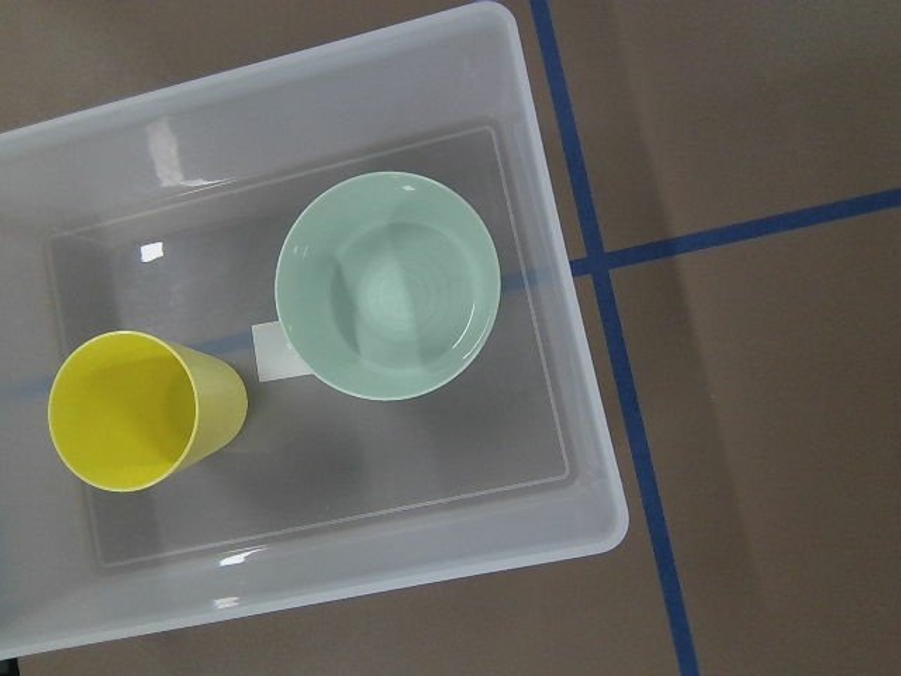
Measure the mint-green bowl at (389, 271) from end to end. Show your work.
Physical size ≈ 12.0 cm
Edge pixels: (387, 172), (387, 399)
Size in the image = 399 - 172 = 227 px
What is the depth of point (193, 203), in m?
0.406
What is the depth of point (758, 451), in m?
0.360
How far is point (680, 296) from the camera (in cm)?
37.0
